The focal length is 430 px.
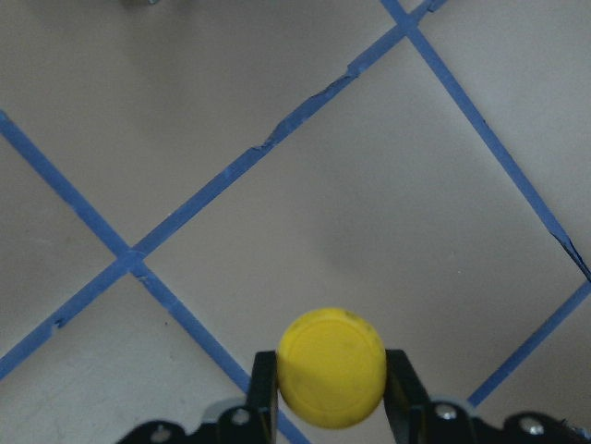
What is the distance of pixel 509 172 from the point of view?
309mm

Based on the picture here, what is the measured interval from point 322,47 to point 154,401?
0.26 m

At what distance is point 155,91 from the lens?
26.6 cm

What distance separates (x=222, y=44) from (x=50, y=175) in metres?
0.13

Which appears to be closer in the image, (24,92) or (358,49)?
(24,92)

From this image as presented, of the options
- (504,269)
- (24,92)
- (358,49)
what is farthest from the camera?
(504,269)

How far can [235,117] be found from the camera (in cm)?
27.5

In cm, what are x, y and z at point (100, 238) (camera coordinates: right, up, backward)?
(-12.2, -1.0, -26.5)

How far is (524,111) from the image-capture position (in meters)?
0.31

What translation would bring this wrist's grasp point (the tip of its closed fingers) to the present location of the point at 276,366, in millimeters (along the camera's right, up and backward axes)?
(-19, 7, 10)

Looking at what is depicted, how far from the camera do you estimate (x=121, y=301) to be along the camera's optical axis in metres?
0.27

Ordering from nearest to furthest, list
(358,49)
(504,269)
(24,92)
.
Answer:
(24,92) → (358,49) → (504,269)

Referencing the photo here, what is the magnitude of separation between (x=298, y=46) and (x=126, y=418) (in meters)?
0.26

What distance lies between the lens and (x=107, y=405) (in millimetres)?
271

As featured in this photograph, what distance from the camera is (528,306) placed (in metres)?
0.32

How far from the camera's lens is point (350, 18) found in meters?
0.28

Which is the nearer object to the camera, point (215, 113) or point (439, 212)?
point (215, 113)

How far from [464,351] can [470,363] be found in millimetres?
11

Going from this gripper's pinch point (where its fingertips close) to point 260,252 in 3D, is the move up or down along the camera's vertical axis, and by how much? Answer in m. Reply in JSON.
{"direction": "up", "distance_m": 0.038}

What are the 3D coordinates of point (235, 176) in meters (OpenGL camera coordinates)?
(-0.040, 0.030, -0.277)

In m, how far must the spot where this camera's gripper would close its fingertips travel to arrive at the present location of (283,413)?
0.15

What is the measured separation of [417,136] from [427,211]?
0.172 feet

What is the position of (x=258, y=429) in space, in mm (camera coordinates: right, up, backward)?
(-10, -52, -107)

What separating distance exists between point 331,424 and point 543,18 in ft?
1.04

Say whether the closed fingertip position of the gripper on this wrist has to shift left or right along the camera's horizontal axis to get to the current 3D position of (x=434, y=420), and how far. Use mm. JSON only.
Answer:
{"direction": "right", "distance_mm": 23}

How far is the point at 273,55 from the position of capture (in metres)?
0.28

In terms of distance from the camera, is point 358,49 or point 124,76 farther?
point 358,49
